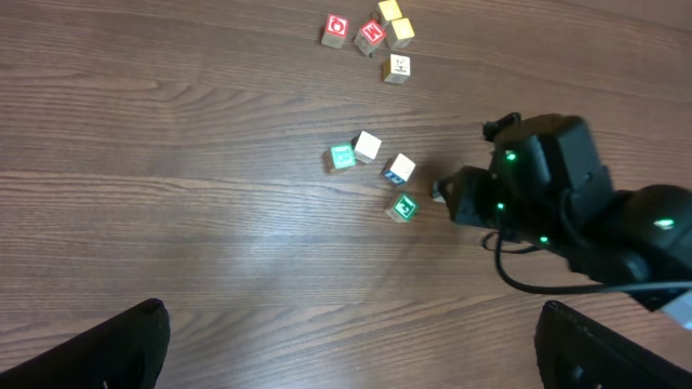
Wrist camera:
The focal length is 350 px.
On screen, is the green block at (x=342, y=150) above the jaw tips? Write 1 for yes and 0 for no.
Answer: 1.
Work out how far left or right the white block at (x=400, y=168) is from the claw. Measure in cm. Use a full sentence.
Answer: The lateral offset of the white block at (x=400, y=168) from the gripper fingertips is 7.3 centimeters right.
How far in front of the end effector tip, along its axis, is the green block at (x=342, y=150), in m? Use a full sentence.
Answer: Measured along the approach axis, the fingertips are short of the green block at (x=342, y=150) by 0.371 meters.
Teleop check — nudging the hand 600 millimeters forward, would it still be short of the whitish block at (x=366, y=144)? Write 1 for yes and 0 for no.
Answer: 0
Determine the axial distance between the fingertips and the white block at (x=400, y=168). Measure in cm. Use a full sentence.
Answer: The gripper's remaining advance to be level with the white block at (x=400, y=168) is 38.2 centimeters.
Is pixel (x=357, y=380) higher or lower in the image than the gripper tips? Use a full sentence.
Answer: In the image, pixel (x=357, y=380) appears lower than the gripper tips.
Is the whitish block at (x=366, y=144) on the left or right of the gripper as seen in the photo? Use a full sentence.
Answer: Horizontally, the whitish block at (x=366, y=144) is offset from the gripper to the right.
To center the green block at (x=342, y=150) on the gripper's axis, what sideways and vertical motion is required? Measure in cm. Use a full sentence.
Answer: To center the green block at (x=342, y=150) on the tool axis, the gripper moves 0.7 centimeters left and 7.9 centimeters down.
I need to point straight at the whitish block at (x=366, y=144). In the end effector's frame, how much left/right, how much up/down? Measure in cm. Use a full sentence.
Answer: Aligning the claw with the whitish block at (x=366, y=144) in the tool frame takes 2.5 centimeters right and 7.5 centimeters down.
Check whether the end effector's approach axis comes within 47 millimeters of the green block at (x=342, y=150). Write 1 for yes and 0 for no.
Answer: 0
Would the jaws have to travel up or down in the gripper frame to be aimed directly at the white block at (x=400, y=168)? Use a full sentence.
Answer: For pointing at the white block at (x=400, y=168), the required vertical shift in the gripper's frame is down.
